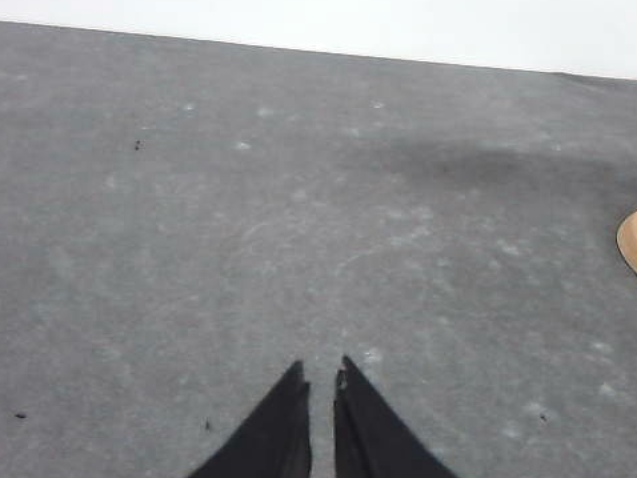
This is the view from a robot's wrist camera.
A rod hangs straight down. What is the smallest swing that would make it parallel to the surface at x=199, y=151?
about 90°
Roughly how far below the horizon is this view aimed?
about 33°
